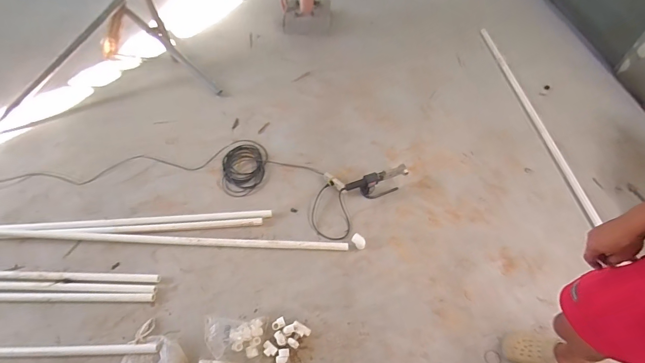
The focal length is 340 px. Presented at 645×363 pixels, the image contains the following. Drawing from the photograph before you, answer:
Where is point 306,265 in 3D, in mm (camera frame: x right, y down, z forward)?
(-69, 362, 1489)

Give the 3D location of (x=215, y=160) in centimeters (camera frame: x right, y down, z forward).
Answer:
(-57.3, -11.5, 184.0)

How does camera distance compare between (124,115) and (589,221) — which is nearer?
(589,221)

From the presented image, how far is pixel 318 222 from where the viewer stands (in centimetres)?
163.7

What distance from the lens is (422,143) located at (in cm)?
193.9

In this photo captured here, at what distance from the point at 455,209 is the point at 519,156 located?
0.564 meters

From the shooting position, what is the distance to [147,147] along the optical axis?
6.346ft

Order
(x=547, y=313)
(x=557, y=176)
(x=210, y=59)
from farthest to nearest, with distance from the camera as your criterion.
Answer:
(x=210, y=59) > (x=557, y=176) > (x=547, y=313)

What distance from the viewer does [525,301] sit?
4.653 feet

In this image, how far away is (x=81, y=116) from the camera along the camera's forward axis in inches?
86.30

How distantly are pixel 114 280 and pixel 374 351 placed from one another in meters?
1.118

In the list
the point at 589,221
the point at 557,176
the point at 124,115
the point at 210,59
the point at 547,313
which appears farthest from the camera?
the point at 210,59

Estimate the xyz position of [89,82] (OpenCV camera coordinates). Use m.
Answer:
(-1.566, -0.666, 2.319)

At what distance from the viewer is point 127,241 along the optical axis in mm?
1558

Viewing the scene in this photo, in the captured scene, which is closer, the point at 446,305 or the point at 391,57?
the point at 446,305

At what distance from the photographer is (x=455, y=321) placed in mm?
1406

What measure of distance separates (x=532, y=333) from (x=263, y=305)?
103.1cm

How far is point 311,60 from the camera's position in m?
2.540

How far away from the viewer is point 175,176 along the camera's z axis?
70.41 inches

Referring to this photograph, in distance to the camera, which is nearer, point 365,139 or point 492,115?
point 365,139

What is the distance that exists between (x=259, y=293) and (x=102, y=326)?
64.8 cm

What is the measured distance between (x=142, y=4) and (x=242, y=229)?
5.066 feet

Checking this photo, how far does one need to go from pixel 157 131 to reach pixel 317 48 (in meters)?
1.296
